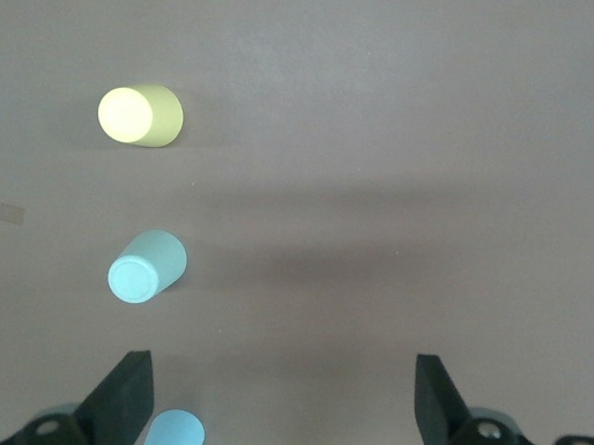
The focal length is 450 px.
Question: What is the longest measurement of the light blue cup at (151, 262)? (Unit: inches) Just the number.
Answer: 3.9

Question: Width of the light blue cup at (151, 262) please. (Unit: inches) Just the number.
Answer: 2.6

